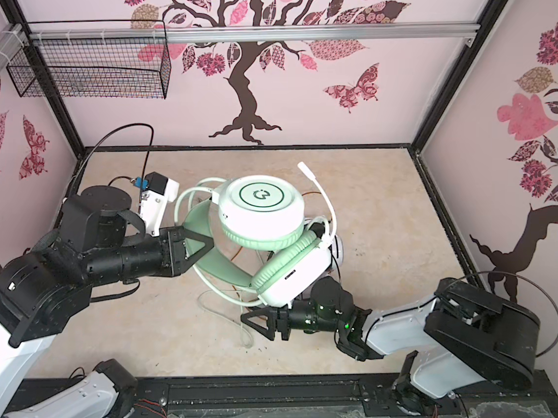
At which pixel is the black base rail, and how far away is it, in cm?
(288, 401), 77.0 cm
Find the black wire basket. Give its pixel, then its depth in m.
(142, 70), 0.825 m
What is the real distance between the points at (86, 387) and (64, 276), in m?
0.34
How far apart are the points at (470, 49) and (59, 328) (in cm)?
113.6
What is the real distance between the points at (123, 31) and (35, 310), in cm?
76.9
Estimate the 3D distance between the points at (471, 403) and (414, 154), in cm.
78.1
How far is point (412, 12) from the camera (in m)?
0.92
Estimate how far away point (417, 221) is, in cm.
105.1
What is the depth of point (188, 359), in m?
0.81
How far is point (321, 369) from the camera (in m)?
0.80
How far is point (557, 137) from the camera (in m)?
0.74
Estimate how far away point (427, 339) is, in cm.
53.1
